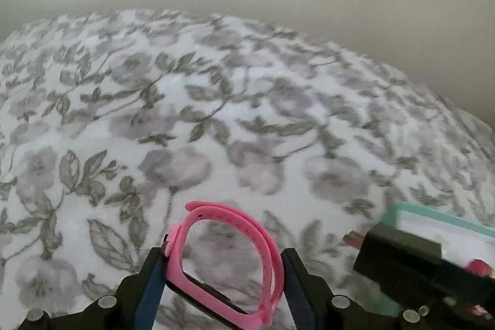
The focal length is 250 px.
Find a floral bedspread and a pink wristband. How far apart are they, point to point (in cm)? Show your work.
Floral bedspread: at (39, 189), depth ≈ 21.6 cm
Pink wristband: at (237, 219), depth ≈ 12.3 cm
Difference across the image ≈ 19.8 cm
Depth difference = 21.6 - 12.3 = 9.3 cm
Total distance = √(difference across the image² + depth difference²) = √(19.8² + 9.3²) = 21.9 cm
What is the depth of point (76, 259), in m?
0.190
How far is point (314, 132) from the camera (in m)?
0.262
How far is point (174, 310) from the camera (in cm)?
17.8
